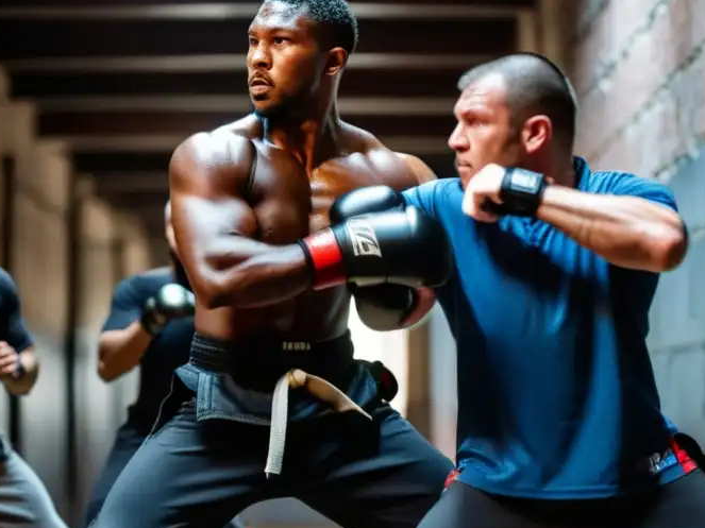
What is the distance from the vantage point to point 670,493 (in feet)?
8.22

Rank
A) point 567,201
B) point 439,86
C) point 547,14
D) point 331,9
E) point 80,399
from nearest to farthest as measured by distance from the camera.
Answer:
point 567,201
point 331,9
point 547,14
point 439,86
point 80,399

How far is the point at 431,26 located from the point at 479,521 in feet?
26.1

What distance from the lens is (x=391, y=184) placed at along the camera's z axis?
330 centimetres

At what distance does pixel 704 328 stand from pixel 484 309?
2.36 m

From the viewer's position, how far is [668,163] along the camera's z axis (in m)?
5.25

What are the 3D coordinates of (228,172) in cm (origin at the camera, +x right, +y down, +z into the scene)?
(-26, -19, 299)

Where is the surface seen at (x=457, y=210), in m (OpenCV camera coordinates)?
(0.19, -0.10, 2.70)

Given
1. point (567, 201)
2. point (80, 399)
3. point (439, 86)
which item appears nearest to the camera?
point (567, 201)

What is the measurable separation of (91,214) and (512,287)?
15.0 metres

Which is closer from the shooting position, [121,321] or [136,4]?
[121,321]

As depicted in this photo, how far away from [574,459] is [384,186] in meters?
0.76

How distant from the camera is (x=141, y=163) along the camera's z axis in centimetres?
1508

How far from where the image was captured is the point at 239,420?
9.78 feet

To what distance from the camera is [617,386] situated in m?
2.51

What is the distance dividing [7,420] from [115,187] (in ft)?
19.7

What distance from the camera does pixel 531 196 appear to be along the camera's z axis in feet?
8.01

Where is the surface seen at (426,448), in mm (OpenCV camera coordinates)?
(158, 393, 3096)

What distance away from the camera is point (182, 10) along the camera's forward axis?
9.21 meters

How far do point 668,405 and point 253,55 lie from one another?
2837 millimetres

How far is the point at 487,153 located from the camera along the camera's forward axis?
105 inches

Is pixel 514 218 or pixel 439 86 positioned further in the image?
pixel 439 86

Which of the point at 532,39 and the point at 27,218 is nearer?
the point at 532,39
